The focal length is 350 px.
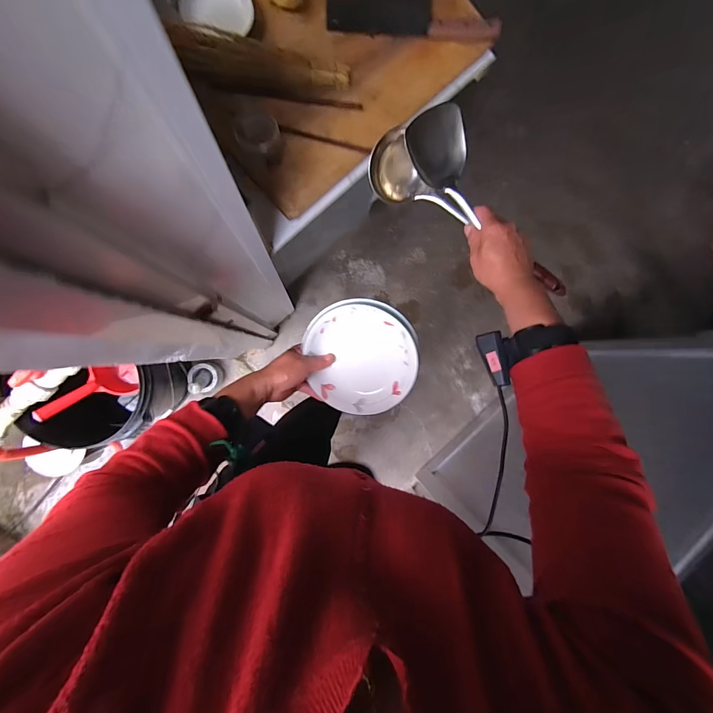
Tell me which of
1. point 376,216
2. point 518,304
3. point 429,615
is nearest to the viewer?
point 429,615

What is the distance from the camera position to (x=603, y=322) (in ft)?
5.222

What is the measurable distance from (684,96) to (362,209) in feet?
5.391

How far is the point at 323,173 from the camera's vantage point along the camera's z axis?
0.612 m

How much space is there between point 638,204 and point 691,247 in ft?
1.067

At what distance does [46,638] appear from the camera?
168 millimetres

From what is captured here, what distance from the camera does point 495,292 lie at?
18.65 inches

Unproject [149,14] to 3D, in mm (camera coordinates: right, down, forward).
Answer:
(-102, -168, 174)

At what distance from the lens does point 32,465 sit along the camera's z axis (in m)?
1.360

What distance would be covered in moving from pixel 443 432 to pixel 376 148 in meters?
1.239

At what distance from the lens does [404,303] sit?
1.438 m

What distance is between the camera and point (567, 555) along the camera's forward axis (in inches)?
11.84

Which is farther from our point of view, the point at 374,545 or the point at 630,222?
the point at 630,222

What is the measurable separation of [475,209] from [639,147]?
1964 millimetres

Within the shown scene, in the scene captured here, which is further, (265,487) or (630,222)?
(630,222)

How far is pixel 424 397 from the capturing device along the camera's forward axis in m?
1.502

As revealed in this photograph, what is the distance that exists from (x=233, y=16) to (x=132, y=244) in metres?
0.515

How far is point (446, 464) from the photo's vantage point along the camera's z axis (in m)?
1.364

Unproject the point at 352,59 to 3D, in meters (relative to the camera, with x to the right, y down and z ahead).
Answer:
(-0.007, -0.514, 0.613)

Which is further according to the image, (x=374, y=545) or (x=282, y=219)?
(x=282, y=219)

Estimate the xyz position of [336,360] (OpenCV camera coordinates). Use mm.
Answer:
(-33, 6, 591)

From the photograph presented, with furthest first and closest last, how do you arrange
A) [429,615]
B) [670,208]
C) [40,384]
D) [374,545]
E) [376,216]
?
[670,208], [376,216], [40,384], [374,545], [429,615]

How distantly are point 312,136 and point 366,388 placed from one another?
44.0 centimetres
